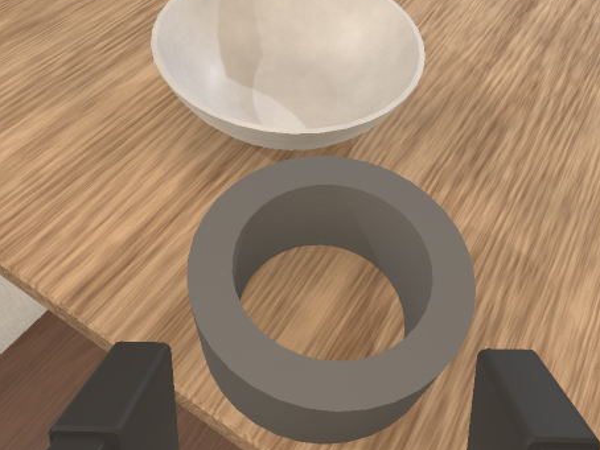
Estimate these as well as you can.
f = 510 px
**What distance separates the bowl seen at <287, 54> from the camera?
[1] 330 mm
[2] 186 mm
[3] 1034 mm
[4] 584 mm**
1

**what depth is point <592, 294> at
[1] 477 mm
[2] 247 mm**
2

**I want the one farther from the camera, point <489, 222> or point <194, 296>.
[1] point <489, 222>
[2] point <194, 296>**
1

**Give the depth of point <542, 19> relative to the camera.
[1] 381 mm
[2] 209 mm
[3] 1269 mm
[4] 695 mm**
1

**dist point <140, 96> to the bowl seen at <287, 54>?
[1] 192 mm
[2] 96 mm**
2

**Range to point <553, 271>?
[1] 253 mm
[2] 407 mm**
1

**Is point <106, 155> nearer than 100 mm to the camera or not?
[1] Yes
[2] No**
2

